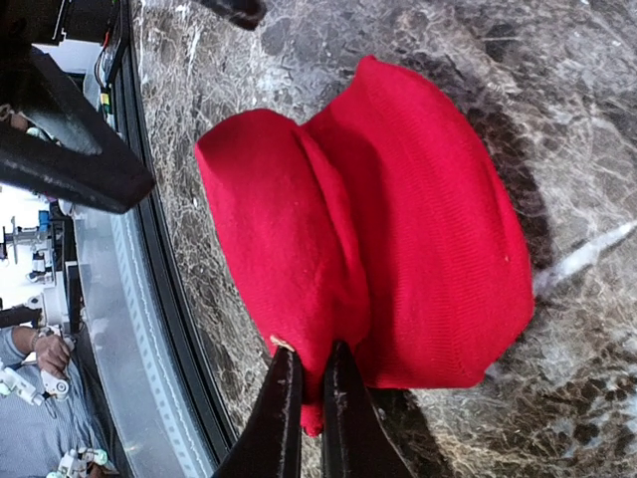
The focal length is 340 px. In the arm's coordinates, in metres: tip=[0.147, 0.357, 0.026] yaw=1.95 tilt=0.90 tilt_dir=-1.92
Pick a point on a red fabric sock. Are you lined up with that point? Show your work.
Red fabric sock: pixel (370, 233)
Spot straight below the gripper: (313, 361)
Gap right in the image: about 0.009 m
Gap up in the image: about 0.031 m
Image right, in the arm's axes = (cos(yaw), sin(yaw)) = (cos(1.95), sin(1.95)) = (-0.370, 0.929)
Image up, in the arm's axes = (-sin(yaw), cos(yaw)) = (-0.929, -0.370)
Move = gap right * image right + gap up * image up = 0.009 * (-0.370, 0.929) + 0.031 * (-0.929, -0.370) = (-0.032, -0.003) m
Target = tip + move = (0.147, 0.357) + (-0.032, -0.003) = (0.115, 0.354) m
Length of the move = sqrt((-0.032)^2 + (-0.003)^2) = 0.032 m
Lined up (within 0.02 m)? 0.032 >= 0.02, so no
